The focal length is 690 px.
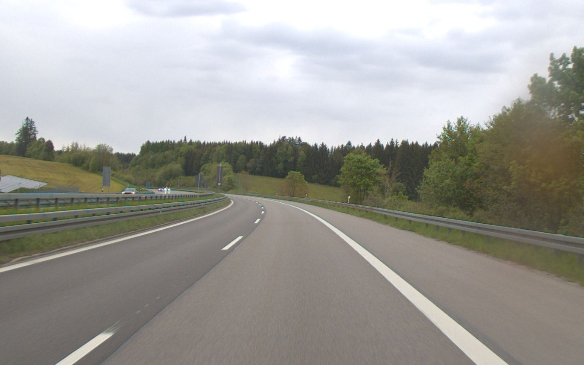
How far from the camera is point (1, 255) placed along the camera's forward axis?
15.7m

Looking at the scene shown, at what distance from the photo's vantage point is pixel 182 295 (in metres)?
10.7

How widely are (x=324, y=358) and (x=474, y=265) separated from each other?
970cm

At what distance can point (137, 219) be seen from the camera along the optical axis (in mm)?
29220

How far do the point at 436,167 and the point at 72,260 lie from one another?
122 ft

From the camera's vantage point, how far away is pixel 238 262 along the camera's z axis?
1576 cm

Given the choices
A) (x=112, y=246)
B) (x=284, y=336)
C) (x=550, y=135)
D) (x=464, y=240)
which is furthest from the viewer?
(x=550, y=135)

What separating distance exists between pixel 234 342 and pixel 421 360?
6.60 feet

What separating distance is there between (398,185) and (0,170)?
4191 cm

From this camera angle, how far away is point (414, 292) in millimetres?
10909

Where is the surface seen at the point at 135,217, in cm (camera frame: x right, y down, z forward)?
(-660, 143, 2949)

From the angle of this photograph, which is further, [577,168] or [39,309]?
[577,168]

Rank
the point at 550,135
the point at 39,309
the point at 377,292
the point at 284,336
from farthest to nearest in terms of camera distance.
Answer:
the point at 550,135 → the point at 377,292 → the point at 39,309 → the point at 284,336

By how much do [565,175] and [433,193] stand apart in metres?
15.8

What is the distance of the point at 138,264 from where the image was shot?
15.5 m

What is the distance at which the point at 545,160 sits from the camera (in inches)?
1283

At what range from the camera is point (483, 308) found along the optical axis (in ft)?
30.6

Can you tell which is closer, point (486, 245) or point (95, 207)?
point (486, 245)

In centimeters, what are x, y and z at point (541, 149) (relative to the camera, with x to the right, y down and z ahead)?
(1301, -166, 3539)

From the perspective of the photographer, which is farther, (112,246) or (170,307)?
(112,246)

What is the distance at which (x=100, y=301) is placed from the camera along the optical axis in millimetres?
9892

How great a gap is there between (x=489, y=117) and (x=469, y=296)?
3489 cm

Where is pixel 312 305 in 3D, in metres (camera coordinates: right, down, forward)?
(0.29, 1.63, 9.61)
